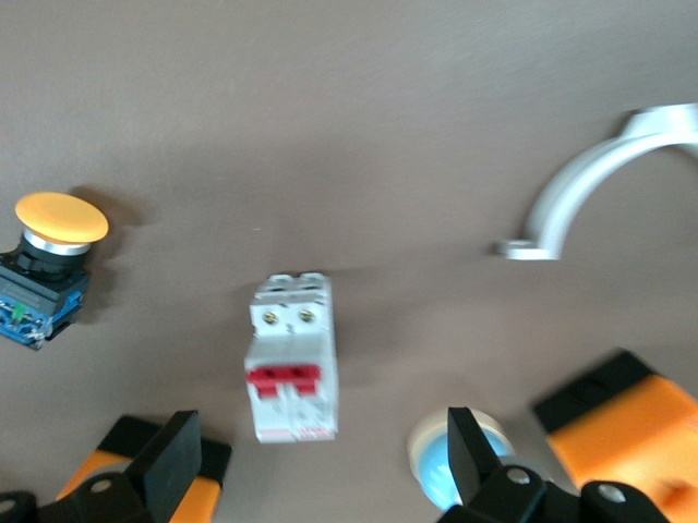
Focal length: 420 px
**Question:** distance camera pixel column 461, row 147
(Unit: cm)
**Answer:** About 22.0 centimeters.

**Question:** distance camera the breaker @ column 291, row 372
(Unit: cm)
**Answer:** About 18.5 centimeters.

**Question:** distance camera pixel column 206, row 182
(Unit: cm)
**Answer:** About 22.4 centimeters.

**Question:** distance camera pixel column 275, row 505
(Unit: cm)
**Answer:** About 29.9 centimeters.

